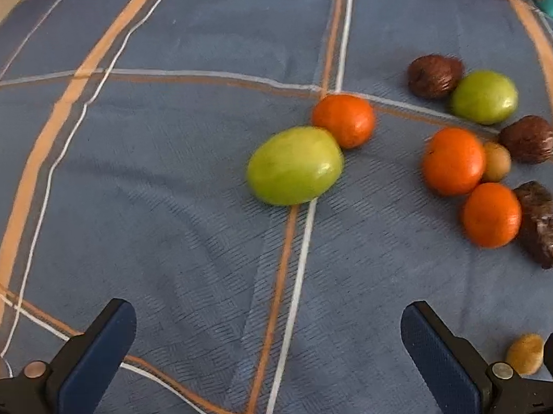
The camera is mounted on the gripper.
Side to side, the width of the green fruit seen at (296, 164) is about 5.0 cm.
